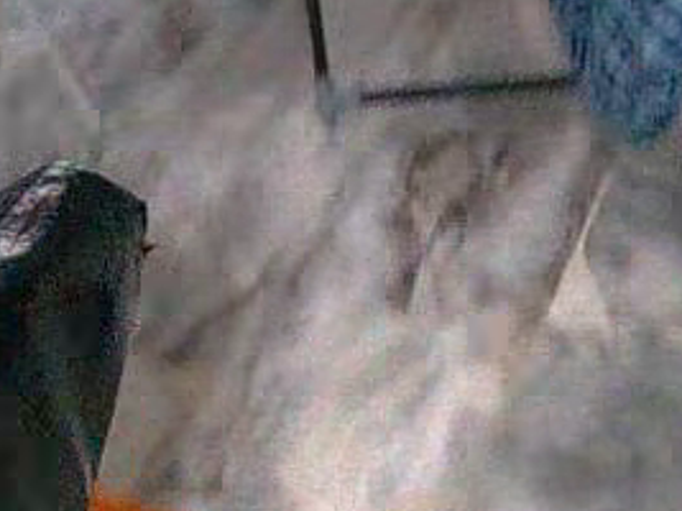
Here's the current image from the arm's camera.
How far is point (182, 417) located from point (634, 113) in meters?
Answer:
0.556 metres.
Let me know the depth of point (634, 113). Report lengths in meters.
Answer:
0.673 metres.
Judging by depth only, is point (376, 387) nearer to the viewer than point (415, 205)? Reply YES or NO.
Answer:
YES.
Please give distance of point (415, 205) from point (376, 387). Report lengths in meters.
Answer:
0.259 metres.
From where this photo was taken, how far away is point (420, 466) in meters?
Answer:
0.945 metres.
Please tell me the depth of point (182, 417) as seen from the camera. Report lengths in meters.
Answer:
1.030 metres.
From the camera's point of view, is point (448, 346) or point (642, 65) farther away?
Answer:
Point (448, 346).
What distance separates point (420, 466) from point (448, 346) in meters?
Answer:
0.139 metres.
